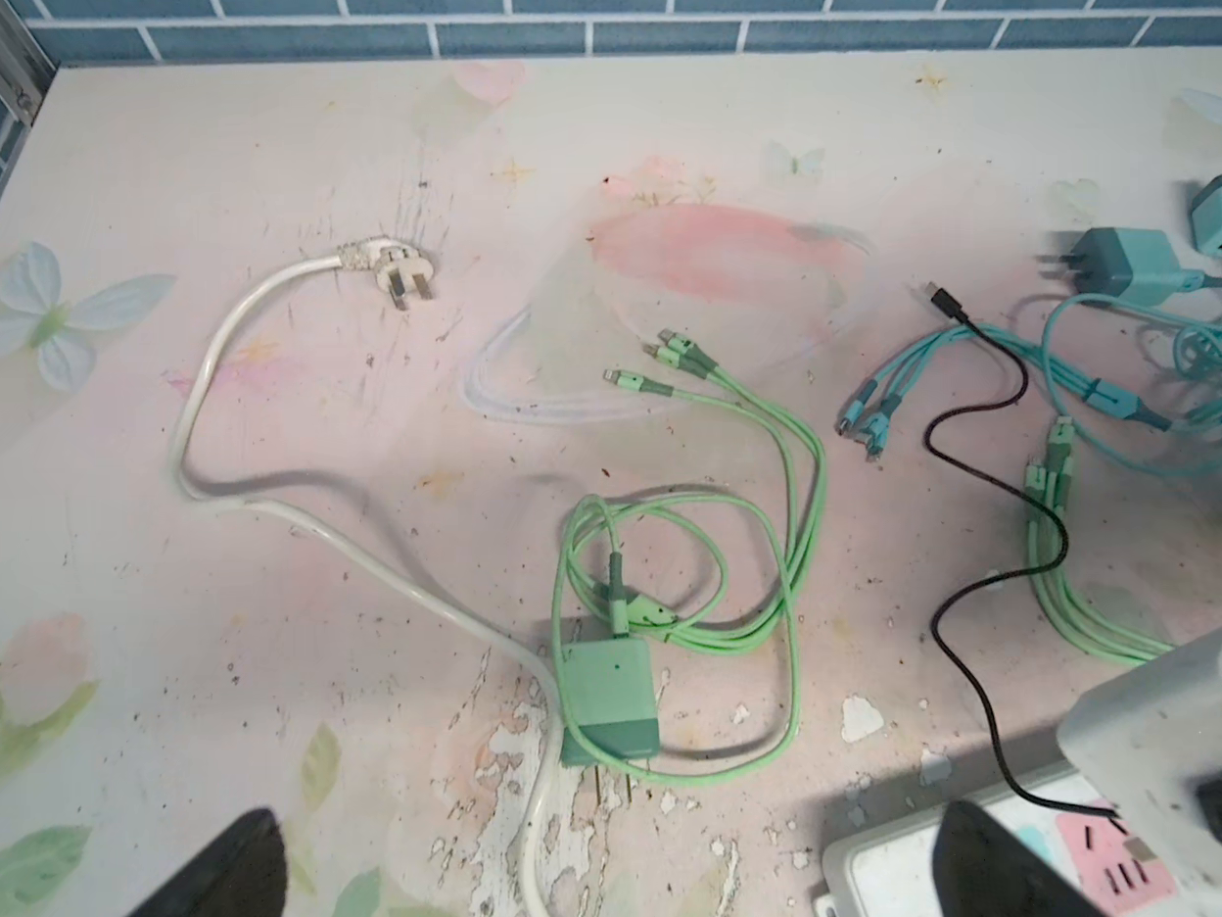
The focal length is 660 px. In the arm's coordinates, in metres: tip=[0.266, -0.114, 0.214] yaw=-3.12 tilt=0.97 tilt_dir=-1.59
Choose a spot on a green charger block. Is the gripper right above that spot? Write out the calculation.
Green charger block: pixel (605, 669)
Going straight down, the gripper lands at: (569, 838)
Offset right in the image ≈ 0.014 m
Offset up in the image ≈ 0.059 m
Image right, in the arm's axes = (cos(yaw), sin(yaw)) = (cos(-3.12), sin(-3.12)) = (-1.000, -0.022)
Image up, in the arm's axes = (-sin(yaw), cos(yaw)) = (0.022, -1.000)
Move = offset right * image right + offset up * image up = 0.014 * (-1.000, -0.022) + 0.059 * (0.022, -1.000) = (-0.013, -0.059) m
Goal = tip + move = (0.266, -0.114) + (-0.013, -0.059) = (0.253, -0.173) m
Length of the move = sqrt((-0.013)^2 + (-0.059)^2) = 0.060 m
Lined up (within 0.02 m)? 0.060 >= 0.02, so no
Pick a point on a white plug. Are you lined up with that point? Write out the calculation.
White plug: pixel (403, 272)
Going straight down, the gripper lands at: (569, 838)
Offset right in the image ≈ -0.103 m
Offset up in the image ≈ 0.275 m
Image right, in the arm's axes = (cos(yaw), sin(yaw)) = (cos(-3.12), sin(-3.12)) = (-1.000, -0.022)
Image up, in the arm's axes = (-sin(yaw), cos(yaw)) = (0.022, -1.000)
Move = offset right * image right + offset up * image up = -0.103 * (-1.000, -0.022) + 0.275 * (0.022, -1.000) = (0.109, -0.273) m
Goal = tip + move = (0.266, -0.114) + (0.109, -0.273) = (0.375, -0.387) m
Length of the move = sqrt(0.109^2 + (-0.273)^2) = 0.294 m
Lined up (within 0.02 m)? 0.294 >= 0.02, so no
